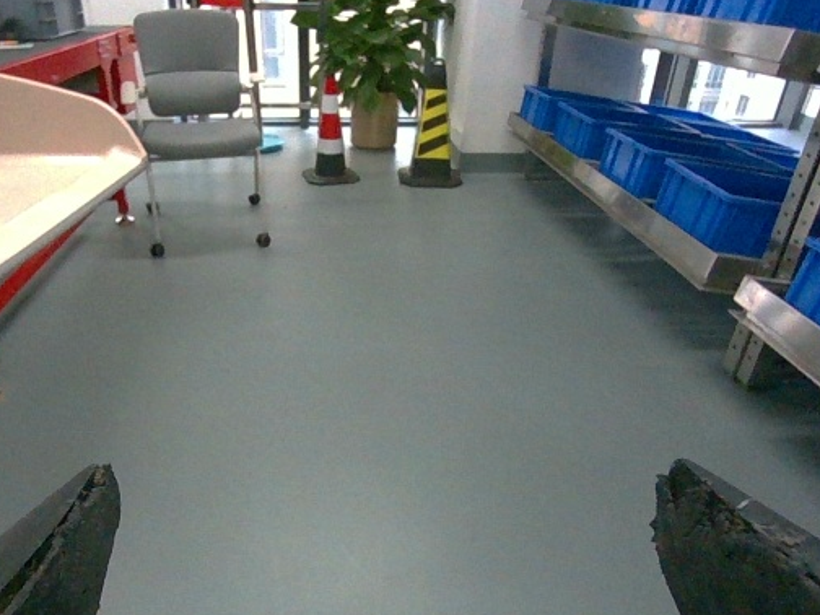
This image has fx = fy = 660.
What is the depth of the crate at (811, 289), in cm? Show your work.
Actual size ≈ 18.5 cm
Edges: (811, 238), (811, 319)
Size in the image = 319 - 238 = 81 px
Distance from the camera = focal length * actual size / size in the image = 660 * 18.5 / 81 = 150.7 cm
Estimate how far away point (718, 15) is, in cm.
176.9
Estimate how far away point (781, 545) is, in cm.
7.8
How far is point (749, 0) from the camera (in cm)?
164.9
